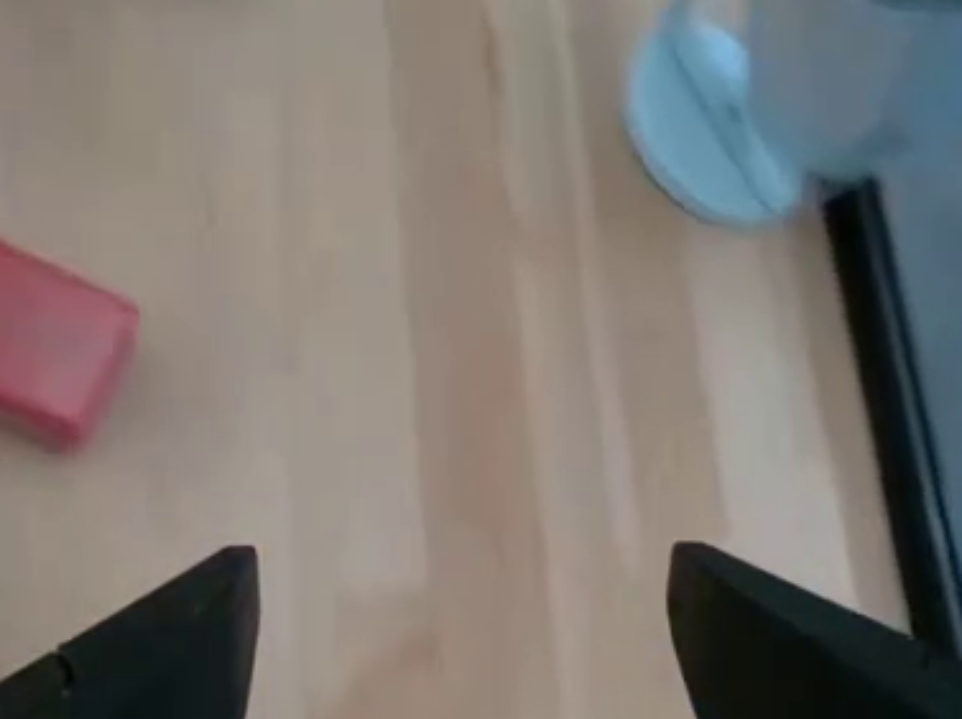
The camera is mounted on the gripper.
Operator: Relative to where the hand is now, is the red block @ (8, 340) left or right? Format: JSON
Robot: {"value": "left"}
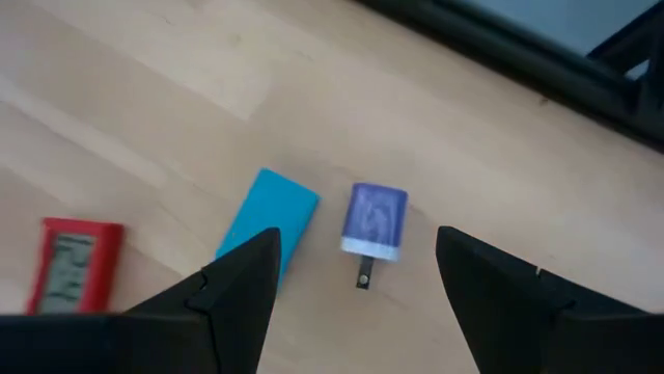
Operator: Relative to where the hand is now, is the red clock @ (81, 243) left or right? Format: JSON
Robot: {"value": "left"}
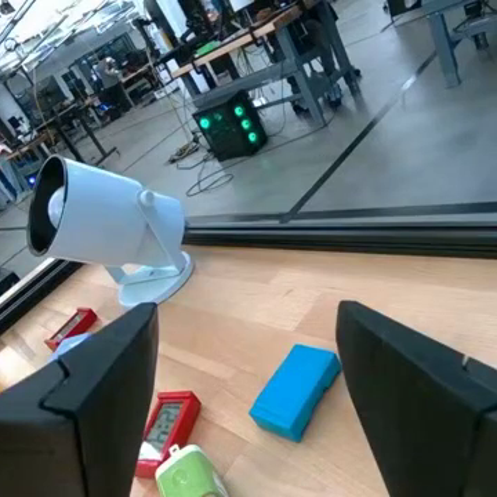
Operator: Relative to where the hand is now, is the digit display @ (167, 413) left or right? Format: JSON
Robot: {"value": "left"}
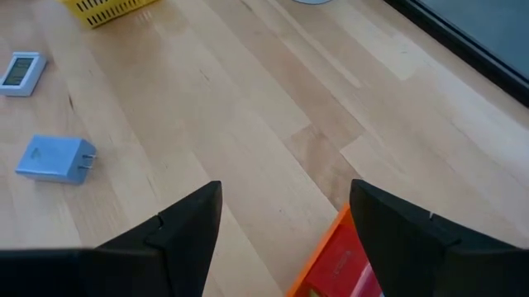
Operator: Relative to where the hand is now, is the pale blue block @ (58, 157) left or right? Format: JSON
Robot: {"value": "left"}
